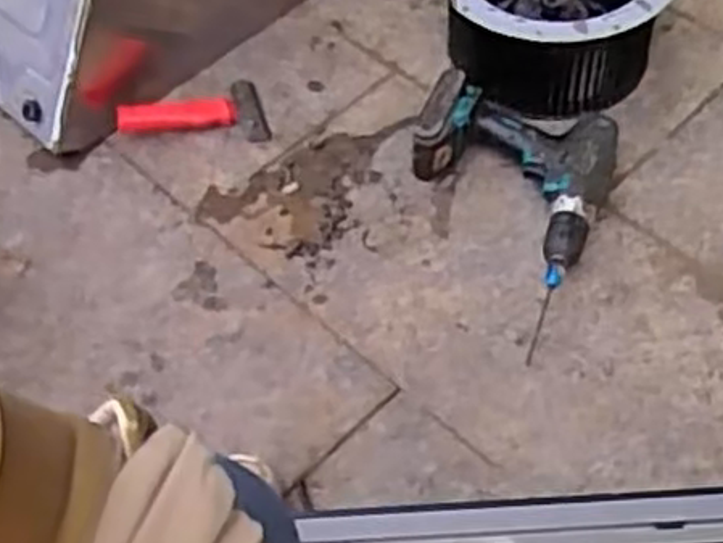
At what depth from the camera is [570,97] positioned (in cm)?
115.1

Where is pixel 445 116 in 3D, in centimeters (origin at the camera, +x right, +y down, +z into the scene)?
(8.8, -16.2, 107.1)

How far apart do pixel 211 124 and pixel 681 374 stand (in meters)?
0.576

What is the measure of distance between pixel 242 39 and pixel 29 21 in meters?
0.253

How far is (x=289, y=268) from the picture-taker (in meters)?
1.052

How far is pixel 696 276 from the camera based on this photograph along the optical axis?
1009mm

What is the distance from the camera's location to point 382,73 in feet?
3.932

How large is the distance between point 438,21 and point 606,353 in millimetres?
516

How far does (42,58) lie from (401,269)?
18.27 inches

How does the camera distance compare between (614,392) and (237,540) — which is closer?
(237,540)

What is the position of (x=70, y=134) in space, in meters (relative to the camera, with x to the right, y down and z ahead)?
(-0.318, -0.150, 1.142)

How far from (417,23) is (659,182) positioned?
0.376 metres

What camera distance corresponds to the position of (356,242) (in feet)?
3.471

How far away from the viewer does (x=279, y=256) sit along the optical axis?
1061 millimetres

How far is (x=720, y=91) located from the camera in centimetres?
115.9

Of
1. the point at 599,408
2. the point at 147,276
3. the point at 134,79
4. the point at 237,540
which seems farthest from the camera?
the point at 134,79

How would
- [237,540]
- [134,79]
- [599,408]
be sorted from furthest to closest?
[134,79] → [599,408] → [237,540]

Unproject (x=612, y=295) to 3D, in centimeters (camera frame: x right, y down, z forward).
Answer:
(24.7, 2.4, 100.2)

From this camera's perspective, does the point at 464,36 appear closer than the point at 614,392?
No

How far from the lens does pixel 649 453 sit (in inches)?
35.53

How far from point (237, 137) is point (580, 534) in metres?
0.598

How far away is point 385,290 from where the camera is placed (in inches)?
39.82

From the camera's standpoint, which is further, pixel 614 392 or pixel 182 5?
pixel 182 5
